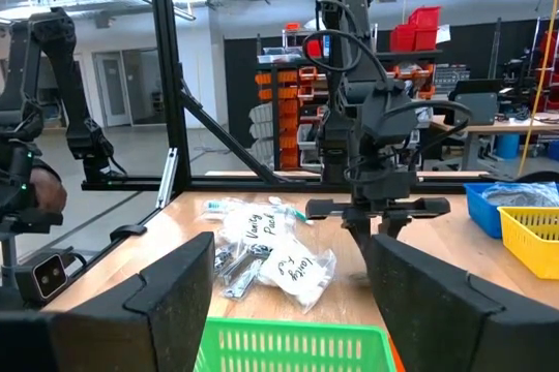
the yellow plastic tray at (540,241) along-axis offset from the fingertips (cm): 23.8
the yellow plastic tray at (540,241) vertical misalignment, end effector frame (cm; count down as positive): 13.5
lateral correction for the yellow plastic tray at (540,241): right
